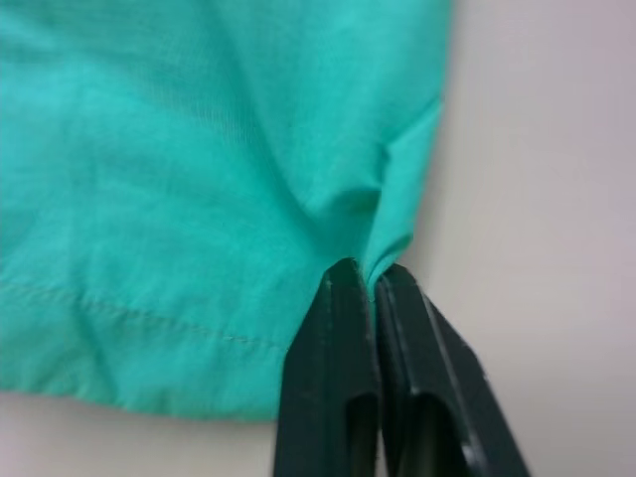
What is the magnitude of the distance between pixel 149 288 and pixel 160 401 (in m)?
0.027

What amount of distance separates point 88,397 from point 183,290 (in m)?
0.033

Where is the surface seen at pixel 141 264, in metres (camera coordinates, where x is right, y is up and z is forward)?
(-0.042, -0.006, 0.094)

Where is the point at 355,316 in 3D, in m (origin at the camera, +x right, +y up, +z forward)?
(0.007, -0.014, 0.070)

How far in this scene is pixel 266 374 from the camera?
9.3 centimetres

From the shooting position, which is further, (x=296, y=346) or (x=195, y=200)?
(x=195, y=200)

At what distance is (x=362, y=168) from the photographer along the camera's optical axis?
0.091m

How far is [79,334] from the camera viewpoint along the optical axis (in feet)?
0.301

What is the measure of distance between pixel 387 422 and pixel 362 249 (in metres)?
0.039

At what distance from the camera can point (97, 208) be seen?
9.6cm

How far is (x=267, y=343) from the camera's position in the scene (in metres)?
0.093

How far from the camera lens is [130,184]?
0.096 metres

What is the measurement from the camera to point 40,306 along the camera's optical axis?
93 mm

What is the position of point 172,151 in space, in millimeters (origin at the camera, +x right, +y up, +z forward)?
(-35, 21, 95)

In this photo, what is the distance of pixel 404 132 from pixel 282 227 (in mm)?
37

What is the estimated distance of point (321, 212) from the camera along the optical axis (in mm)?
94

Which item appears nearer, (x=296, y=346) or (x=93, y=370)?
(x=296, y=346)

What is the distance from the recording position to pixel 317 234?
0.096m

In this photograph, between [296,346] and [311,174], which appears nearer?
[296,346]

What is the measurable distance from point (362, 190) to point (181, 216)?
1.74 inches
